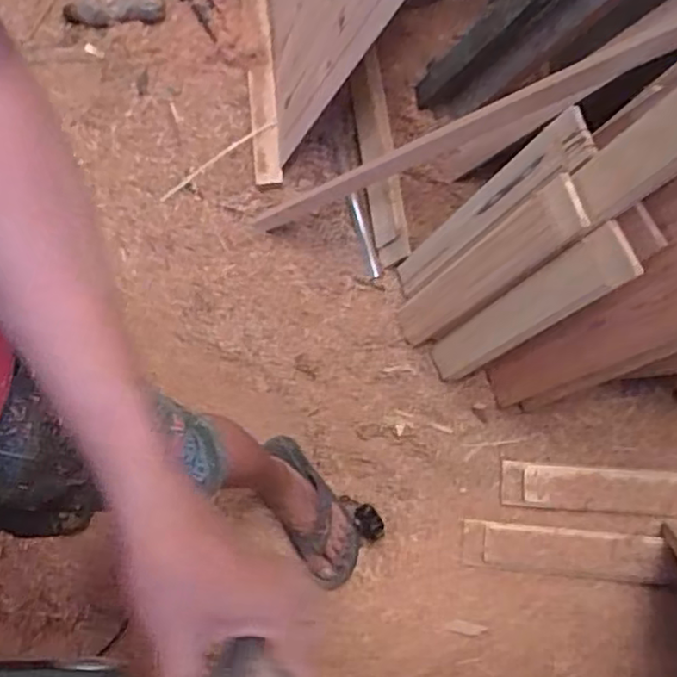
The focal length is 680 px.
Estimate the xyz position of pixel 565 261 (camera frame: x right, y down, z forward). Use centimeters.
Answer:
(30.8, -10.5, 92.6)

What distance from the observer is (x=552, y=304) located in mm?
976

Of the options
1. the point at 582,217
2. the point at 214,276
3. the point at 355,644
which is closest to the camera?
the point at 582,217

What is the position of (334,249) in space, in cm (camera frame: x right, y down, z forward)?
(-0.8, -18.2, 139.2)

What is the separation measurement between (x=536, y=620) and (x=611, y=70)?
0.906 m

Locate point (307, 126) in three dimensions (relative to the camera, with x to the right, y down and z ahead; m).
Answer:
(-0.062, -0.418, 1.341)

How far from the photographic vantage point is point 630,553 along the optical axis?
1.230m

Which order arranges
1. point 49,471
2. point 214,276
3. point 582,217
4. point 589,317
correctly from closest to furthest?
point 49,471, point 582,217, point 589,317, point 214,276

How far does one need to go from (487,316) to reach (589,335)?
0.167 m

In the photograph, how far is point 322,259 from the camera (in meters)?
1.386

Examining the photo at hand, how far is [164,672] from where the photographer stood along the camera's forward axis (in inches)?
13.01

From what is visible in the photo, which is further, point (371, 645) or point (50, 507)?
point (371, 645)

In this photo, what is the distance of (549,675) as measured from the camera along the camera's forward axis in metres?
1.163

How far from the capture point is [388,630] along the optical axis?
121.8cm

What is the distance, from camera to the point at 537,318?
1026 millimetres

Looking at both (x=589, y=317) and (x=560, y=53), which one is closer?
(x=589, y=317)

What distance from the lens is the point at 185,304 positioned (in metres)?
1.352

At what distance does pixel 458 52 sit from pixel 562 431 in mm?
791

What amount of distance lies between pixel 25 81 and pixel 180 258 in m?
1.097

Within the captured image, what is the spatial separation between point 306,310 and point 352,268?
0.422 feet

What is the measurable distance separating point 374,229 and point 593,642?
2.806ft

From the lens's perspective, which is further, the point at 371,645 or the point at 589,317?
the point at 371,645

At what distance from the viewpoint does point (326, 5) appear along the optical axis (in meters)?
1.196
